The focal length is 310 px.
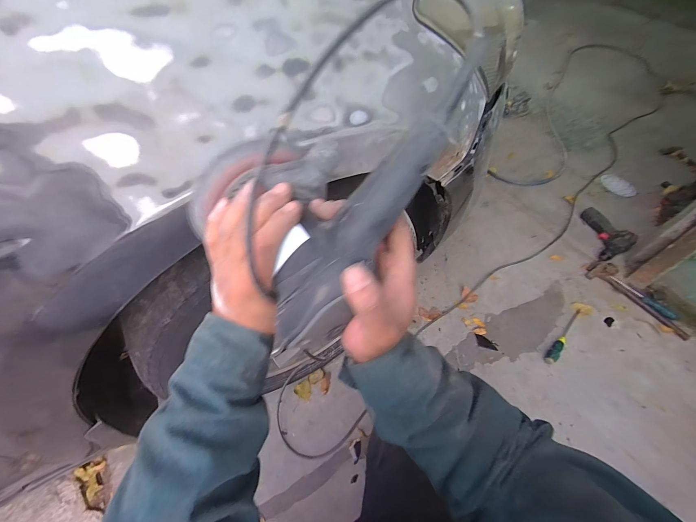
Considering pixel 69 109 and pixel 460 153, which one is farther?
pixel 460 153

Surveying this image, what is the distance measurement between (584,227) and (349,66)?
1.293 meters

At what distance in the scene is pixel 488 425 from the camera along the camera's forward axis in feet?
1.022

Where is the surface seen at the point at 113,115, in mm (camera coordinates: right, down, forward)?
(-192, -119, 251)

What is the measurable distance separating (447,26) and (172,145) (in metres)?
0.468

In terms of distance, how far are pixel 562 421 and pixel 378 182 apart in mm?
931

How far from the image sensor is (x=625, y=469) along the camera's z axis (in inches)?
30.63

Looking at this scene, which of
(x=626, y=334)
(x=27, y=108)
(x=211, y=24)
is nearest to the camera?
(x=27, y=108)

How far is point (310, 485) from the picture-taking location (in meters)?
0.778

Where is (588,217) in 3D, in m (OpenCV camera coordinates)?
(0.963, -0.172, 1.230)

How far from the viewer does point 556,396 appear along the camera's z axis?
33.47 inches

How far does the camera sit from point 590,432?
81.0 centimetres

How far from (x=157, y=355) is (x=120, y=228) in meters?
0.277

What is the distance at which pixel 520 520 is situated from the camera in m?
0.264

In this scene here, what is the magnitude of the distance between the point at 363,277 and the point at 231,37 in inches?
10.04

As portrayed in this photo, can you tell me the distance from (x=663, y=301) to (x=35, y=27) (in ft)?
4.970

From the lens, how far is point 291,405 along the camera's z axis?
0.864 meters

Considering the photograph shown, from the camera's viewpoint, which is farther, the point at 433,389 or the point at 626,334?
the point at 626,334

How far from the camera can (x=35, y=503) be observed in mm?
777

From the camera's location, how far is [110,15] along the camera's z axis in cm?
24.6

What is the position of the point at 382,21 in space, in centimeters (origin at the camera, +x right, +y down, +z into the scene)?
(4.1, -28.6, 36.7)

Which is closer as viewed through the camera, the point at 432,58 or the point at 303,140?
the point at 303,140

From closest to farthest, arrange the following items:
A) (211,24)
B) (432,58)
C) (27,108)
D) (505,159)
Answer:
(27,108)
(211,24)
(432,58)
(505,159)
